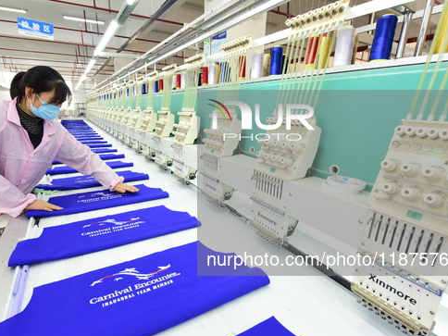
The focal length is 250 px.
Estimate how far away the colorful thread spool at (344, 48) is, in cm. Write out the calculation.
Endpoints: (347, 25), (341, 65)
Physical span: about 18.9 cm
Span in pixels = sqrt((347 - 341)^2 + (65 - 25)^2) = 40 px
Depth = focal length * physical span / span in pixels = 250 * 18.9 / 40 = 118.1 cm
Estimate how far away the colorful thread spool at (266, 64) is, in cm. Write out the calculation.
Endpoints: (266, 53), (266, 76)
Physical span: about 15.2 cm
Span in pixels = 76 - 53 = 23 px
Depth = focal length * physical span / span in pixels = 250 * 15.2 / 23 = 165.2 cm
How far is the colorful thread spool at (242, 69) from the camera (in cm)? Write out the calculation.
Endpoints: (242, 55), (242, 79)
Physical span: about 17.6 cm
Span in pixels = 79 - 55 = 24 px
Depth = focal length * physical span / span in pixels = 250 * 17.6 / 24 = 183.3 cm
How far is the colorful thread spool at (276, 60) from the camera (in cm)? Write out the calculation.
Endpoints: (277, 46), (275, 74)
Physical span: about 17.4 cm
Span in pixels = sqrt((277 - 275)^2 + (74 - 46)^2) = 28 px
Depth = focal length * physical span / span in pixels = 250 * 17.4 / 28 = 155.4 cm
